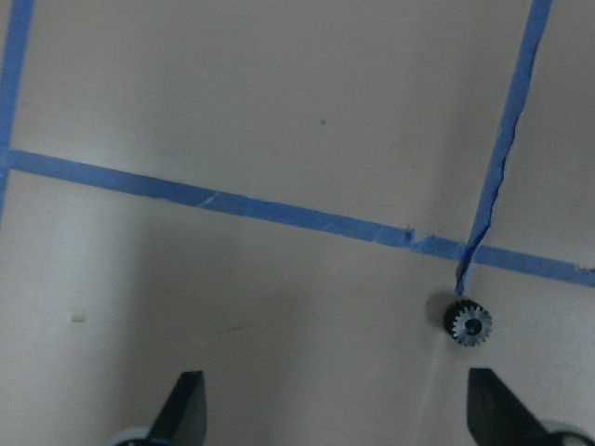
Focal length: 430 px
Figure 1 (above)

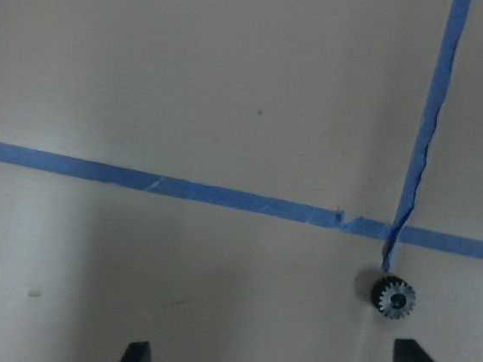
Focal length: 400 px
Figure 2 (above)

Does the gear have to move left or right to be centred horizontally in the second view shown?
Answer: Left
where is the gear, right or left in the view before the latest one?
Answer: Right
